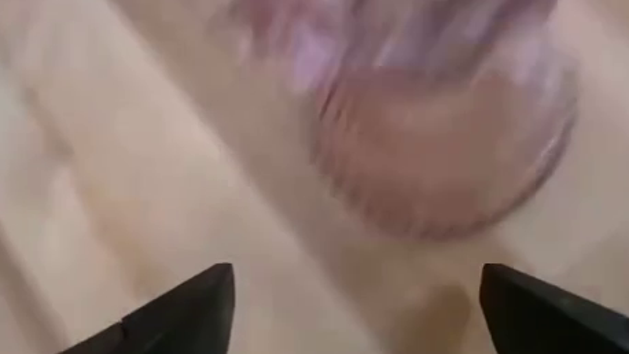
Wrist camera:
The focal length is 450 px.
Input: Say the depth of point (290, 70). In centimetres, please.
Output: 14.1 centimetres
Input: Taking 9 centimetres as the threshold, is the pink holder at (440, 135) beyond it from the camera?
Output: yes
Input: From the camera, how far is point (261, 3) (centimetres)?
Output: 14.6 centimetres
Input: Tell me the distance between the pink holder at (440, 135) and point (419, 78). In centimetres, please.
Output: 1.7 centimetres
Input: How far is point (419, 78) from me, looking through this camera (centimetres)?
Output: 12.8 centimetres
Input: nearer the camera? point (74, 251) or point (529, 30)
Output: point (529, 30)
